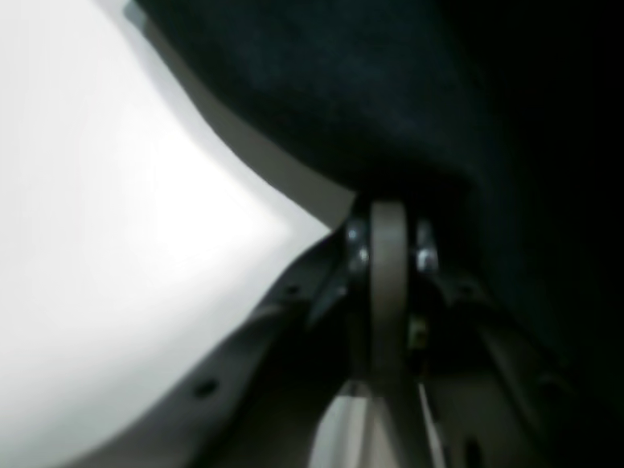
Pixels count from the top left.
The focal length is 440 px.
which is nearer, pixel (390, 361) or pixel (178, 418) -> pixel (178, 418)
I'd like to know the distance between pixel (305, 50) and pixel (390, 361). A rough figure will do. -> 8cm
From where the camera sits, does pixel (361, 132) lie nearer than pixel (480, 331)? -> no
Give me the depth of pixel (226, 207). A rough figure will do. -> 12cm
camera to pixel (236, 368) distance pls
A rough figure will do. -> 7cm
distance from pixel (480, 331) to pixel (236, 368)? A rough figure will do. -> 4cm
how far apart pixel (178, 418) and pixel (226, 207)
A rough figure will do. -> 7cm
